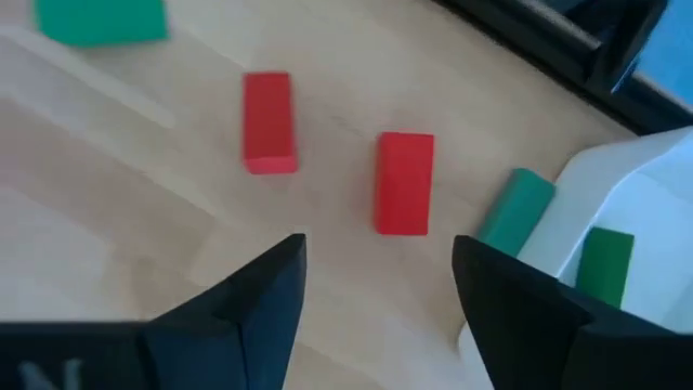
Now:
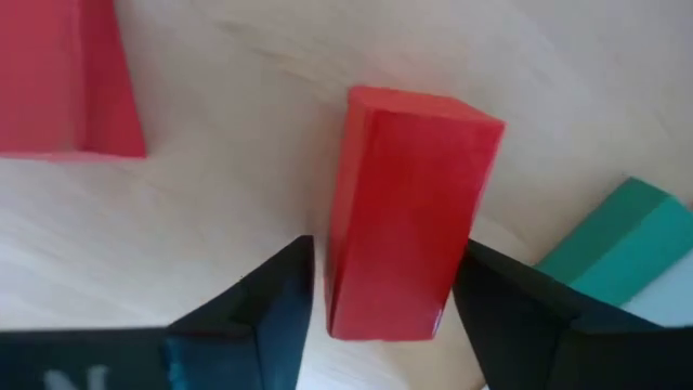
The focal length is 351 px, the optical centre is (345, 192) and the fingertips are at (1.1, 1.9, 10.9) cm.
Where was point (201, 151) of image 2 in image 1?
[319, 167]
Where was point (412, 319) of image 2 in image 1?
[417, 221]
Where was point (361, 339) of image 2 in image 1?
[391, 234]
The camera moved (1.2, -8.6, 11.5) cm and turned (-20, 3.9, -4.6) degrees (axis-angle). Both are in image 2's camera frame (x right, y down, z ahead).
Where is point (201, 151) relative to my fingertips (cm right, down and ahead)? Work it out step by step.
Same point in image 1: (319, 167)
Lens distortion: small
Without the rotation = (319, 167) rotated by (20, -3.9, 4.6) degrees = (299, 31)
Disparity in y = 31 - 151 = -120 px
Pixels from centre = 31 - 192 = -161 px
Depth = (focal length * move down - pixels from centre * move ahead) / disparity = (351 * (-8.6) - (-161) * 11.5) / (-120) = (-3018.6 - (-1851.5)) / (-120) = -1167.1 / (-120) = 9.7 cm
Right of the camera = (x - centre x) * depth / focal length = (201 - 345) * 9.7 / 351 = -4.0 cm
Down from the camera = (y - centre y) * depth / focal length = (151 - 192) * 9.7 / 351 = -1.1 cm
Offset = (right, down, depth) - fingertips = (-4.0, -1.1, 9.7) - (1.1, 1.9, 10.9) = (-5.1, -3.0, -1.2) cm
Between the fingers? no
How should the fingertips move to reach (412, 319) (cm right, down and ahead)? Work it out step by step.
Same point in image 1: (417, 221)
Lens distortion: small
Without the rotation = (417, 221) rotated by (20, -3.9, 4.6) degrees = (396, 102)
Disparity in y = 102 - 319 = -217 px
Pixels from centre = 102 - 192 = -90 px
Depth = (focal length * move down - pixels from centre * move ahead) / disparity = (351 * (-8.6) - (-90) * 11.5) / (-217) = (-3018.6 - (-1035)) / (-217) = -1983.6 / (-217) = 9.1 cm
Right of the camera = (x - centre x) * depth / focal length = (412 - 345) * 9.1 / 351 = 1.7 cm
Down from the camera = (y - centre y) * depth / focal length = (319 - 192) * 9.1 / 351 = 3.3 cm
Offset = (right, down, depth) - fingertips = (1.7, 3.3, 9.1) - (1.1, 1.9, 10.9) = (0.6, 1.4, -1.8) cm
Between the fingers? yes
